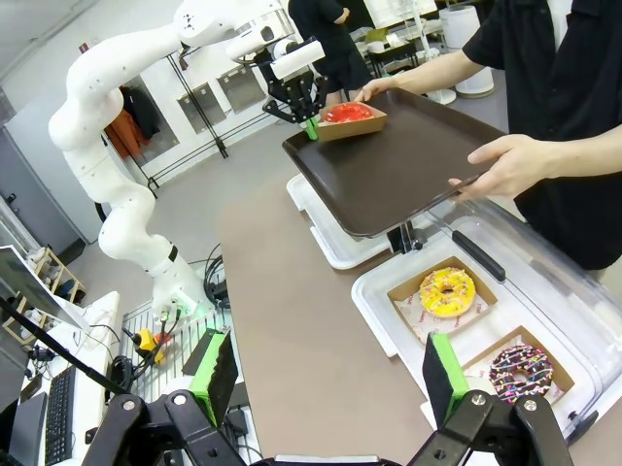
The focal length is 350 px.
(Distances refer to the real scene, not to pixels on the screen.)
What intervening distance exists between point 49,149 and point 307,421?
4258 mm

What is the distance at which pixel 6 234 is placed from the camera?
2.37 m

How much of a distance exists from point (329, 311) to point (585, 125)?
21.66 inches

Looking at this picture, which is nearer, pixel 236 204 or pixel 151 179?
pixel 236 204

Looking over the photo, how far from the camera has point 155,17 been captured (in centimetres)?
299.0

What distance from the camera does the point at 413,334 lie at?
542 mm

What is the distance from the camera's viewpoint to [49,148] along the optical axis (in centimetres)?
317.0

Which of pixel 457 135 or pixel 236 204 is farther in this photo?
pixel 236 204

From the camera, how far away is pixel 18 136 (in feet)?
9.61

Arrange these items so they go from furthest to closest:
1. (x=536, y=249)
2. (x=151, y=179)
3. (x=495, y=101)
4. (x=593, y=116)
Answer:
(x=151, y=179)
(x=495, y=101)
(x=536, y=249)
(x=593, y=116)

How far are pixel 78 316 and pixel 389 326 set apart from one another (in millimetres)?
894

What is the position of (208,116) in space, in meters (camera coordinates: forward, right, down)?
(3.865, -1.213, -1.471)

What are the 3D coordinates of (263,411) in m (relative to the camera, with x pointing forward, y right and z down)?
(0.552, -0.081, 0.289)

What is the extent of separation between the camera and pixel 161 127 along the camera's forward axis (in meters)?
3.74

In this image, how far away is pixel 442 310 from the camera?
0.53 metres

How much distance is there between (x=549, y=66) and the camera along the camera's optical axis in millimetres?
399

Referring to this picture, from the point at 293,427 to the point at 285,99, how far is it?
1.735 feet

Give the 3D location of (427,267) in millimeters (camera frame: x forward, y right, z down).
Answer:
(623, 212, 47)

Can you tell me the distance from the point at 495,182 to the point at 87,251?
4398mm

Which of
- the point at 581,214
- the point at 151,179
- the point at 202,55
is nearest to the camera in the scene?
the point at 581,214

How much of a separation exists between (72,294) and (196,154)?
7.192 feet

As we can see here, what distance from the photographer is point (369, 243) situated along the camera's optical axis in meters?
0.73

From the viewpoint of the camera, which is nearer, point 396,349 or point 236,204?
point 396,349
